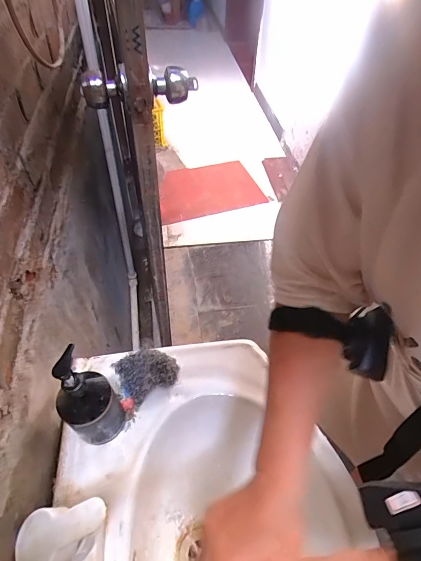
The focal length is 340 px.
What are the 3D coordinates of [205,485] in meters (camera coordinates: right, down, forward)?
(-0.009, 0.339, 0.564)

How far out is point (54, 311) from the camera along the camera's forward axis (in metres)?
0.546

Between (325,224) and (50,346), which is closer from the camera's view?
(325,224)

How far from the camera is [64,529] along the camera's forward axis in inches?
13.51

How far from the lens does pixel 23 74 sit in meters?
0.551

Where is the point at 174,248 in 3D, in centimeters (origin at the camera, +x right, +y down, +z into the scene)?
(-19.2, -17.3, 183.2)

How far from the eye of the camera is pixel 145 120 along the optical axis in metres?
0.547

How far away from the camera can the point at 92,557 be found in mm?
394

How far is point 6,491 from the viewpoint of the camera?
0.355m

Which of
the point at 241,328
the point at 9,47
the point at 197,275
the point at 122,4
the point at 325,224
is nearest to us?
the point at 325,224

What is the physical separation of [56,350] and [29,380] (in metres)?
0.106

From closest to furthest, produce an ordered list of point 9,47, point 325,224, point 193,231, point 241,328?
point 325,224 → point 9,47 → point 241,328 → point 193,231

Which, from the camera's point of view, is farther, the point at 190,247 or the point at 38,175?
the point at 190,247

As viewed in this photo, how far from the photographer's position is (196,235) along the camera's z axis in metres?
1.918

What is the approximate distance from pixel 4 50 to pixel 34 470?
55.7 cm

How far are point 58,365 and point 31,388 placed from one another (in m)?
0.078

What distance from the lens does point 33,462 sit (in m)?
0.416

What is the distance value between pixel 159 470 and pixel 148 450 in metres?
0.035

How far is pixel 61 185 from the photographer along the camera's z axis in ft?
2.127

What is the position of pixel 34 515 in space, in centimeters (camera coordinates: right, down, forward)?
(-19.0, 25.4, 36.9)

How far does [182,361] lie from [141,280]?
42.52 inches

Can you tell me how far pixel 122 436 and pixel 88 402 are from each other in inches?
4.85

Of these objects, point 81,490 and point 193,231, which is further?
point 193,231
